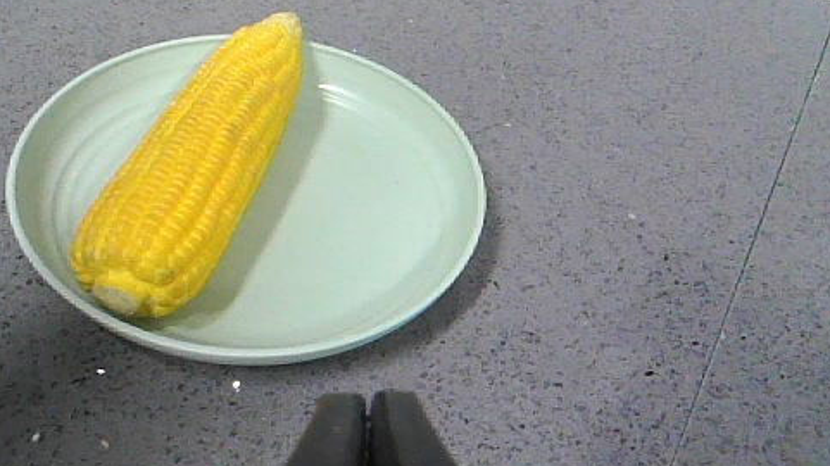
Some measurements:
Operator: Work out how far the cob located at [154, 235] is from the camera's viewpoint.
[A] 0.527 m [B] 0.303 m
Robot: B
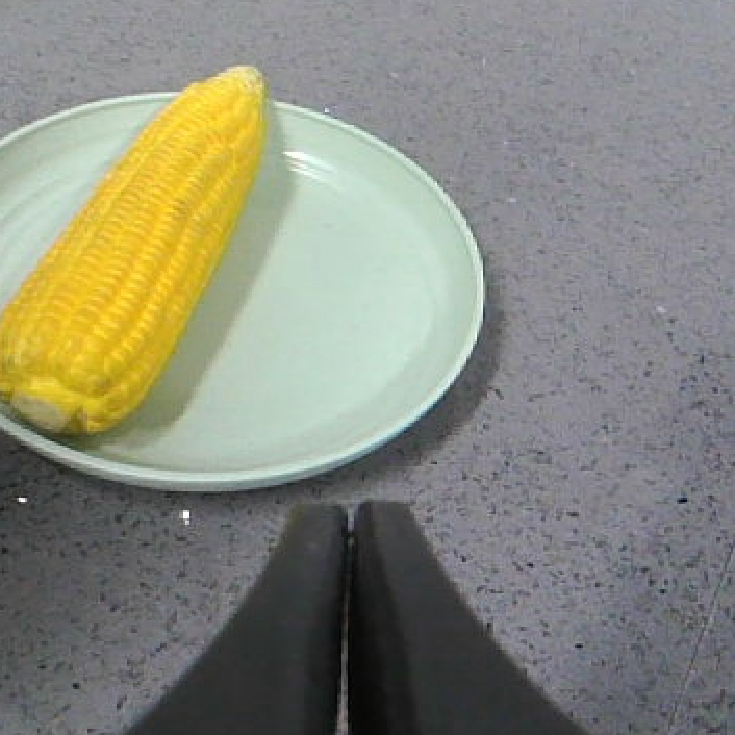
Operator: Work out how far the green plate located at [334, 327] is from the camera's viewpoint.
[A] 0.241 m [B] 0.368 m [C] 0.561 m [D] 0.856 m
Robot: B
